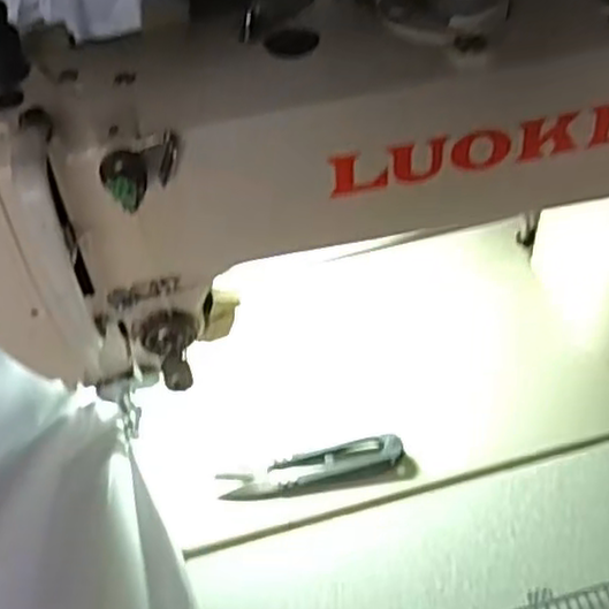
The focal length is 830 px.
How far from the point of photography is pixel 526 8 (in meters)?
0.328

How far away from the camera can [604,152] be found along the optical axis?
345 mm

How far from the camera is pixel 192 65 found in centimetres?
32.1

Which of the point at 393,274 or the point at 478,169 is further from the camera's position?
the point at 393,274

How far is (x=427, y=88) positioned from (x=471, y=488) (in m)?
0.219

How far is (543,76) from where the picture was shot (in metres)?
0.319

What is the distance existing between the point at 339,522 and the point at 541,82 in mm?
234

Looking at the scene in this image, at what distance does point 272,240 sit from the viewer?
342 millimetres

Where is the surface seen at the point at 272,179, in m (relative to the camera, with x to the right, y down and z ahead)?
(-0.012, -0.048, 0.322)

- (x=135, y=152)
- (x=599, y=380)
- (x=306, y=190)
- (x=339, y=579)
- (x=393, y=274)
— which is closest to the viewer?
(x=135, y=152)

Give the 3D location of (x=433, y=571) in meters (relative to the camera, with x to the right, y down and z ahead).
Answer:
(0.064, 0.132, 0.407)

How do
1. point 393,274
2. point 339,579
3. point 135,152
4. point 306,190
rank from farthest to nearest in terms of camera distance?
point 393,274 > point 339,579 > point 306,190 > point 135,152

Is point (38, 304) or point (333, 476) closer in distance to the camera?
point (38, 304)

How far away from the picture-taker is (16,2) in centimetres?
102.6

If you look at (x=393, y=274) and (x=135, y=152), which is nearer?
(x=135, y=152)

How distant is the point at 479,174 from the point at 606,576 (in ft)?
0.687

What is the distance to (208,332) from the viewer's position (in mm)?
388

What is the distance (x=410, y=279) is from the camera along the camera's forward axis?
568 millimetres

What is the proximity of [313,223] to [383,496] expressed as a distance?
0.170 meters

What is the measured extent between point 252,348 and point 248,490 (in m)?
0.129

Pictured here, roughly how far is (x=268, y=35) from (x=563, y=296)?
0.842ft

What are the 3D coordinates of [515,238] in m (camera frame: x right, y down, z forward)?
(0.139, -0.043, 0.557)

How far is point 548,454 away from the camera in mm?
451
